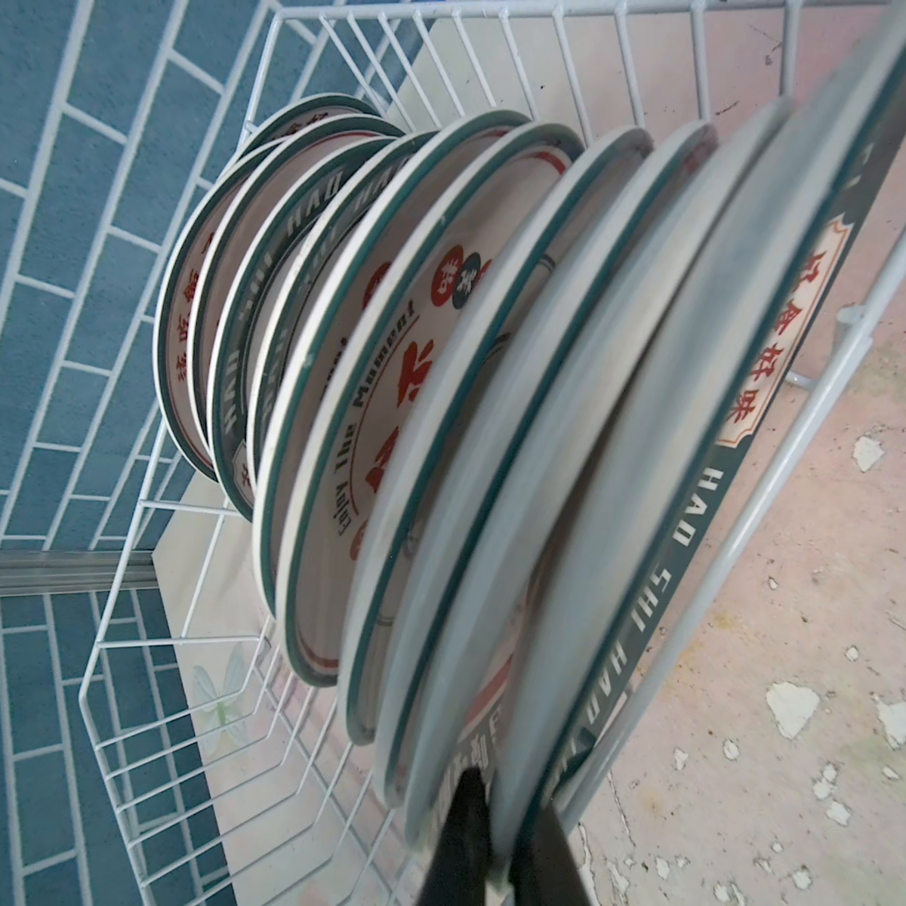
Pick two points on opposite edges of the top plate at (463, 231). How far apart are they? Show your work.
Actual span ≈ 13.5 cm
Opposite edges: (285, 632), (519, 128)
Span in the image = √((519 - 285)² + (632 - 128)²) = 556 px
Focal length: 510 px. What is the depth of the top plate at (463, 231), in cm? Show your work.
Depth = focal length × actual span / span in the image = 510 × 13.5 / 556 = 12.4 cm
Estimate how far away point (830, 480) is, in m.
0.207
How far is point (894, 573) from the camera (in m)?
0.193
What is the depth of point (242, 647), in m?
0.464
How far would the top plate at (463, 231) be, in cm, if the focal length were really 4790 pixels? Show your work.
Depth = focal length × actual span / span in the image = 4790 × 13.5 / 556 = 116.3 cm
